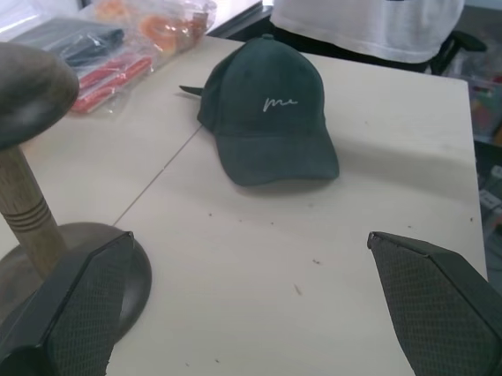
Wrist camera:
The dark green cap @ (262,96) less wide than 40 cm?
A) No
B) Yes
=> B) Yes
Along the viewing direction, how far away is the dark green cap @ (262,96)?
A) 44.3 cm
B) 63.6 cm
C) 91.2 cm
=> A) 44.3 cm
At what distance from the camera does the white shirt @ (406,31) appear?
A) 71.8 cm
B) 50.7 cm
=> A) 71.8 cm
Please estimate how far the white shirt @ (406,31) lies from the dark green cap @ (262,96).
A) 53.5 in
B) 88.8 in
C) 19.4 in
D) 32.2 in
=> C) 19.4 in
